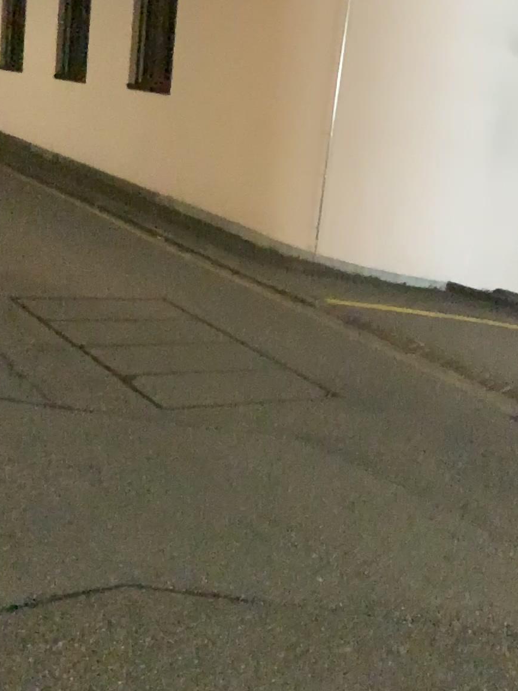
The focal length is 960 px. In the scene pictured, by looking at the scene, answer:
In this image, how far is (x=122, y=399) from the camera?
4.87m

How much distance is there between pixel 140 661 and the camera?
9.11 feet

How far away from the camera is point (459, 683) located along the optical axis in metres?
2.89

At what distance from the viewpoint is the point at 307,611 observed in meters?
3.17

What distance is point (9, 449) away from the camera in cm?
408

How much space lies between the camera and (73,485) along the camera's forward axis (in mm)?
3832

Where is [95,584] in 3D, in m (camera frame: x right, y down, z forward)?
(-0.53, 0.77, 3.16)

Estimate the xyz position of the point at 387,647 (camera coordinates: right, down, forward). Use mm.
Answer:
(408, 956, 3027)

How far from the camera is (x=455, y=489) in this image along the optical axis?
4441mm

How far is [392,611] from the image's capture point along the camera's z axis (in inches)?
128

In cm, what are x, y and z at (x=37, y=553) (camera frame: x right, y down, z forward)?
(-74, 70, 329)

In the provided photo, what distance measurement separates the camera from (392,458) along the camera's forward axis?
470 centimetres
